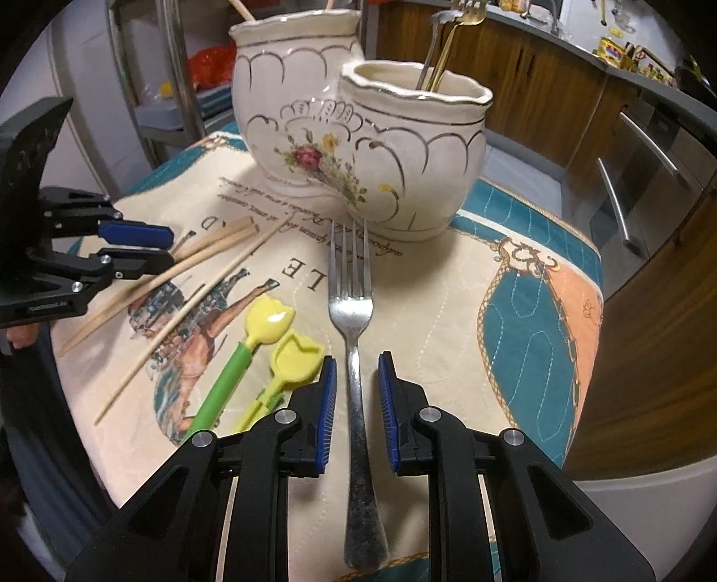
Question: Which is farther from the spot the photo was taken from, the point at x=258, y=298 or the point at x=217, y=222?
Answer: the point at x=217, y=222

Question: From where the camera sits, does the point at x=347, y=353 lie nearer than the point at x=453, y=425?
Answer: no

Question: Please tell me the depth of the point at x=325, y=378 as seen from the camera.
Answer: about 10.3 centimeters

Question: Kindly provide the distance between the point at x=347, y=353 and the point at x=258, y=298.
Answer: about 5.9 centimeters

